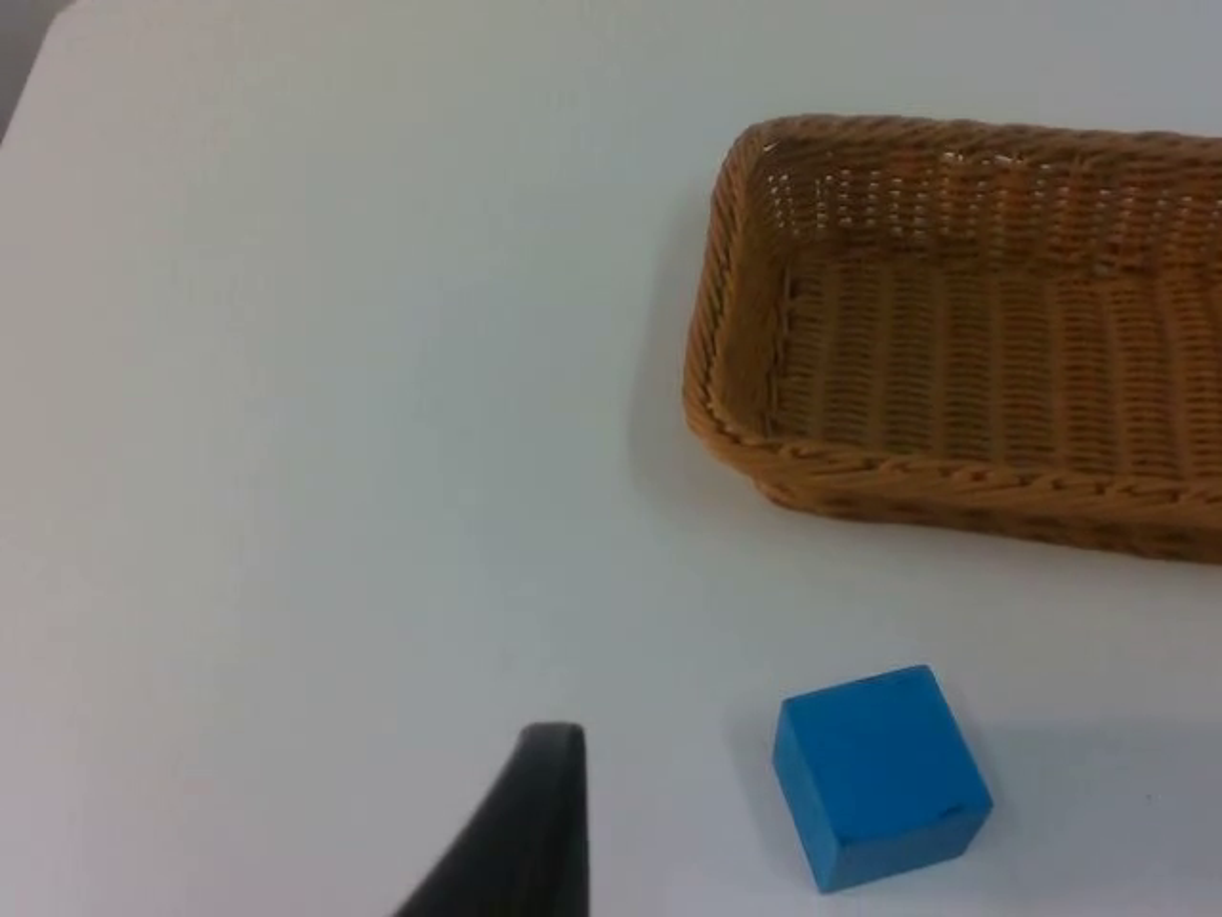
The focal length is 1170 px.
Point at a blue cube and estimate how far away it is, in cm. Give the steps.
Position in the image: (879, 774)
Opposite edges: (849, 683), (911, 870)
Apparent span = sqrt((911 - 849)^2 + (870 - 683)^2) = 197 px
True span: about 6.4 cm
Depth = focal length * true span / apparent span = 1170 * 6.4 / 197 = 38.0 cm
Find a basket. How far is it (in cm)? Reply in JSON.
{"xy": [736, 409], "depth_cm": 44.1}
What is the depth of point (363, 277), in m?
0.559
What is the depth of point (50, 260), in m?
0.572
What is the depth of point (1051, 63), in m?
0.638
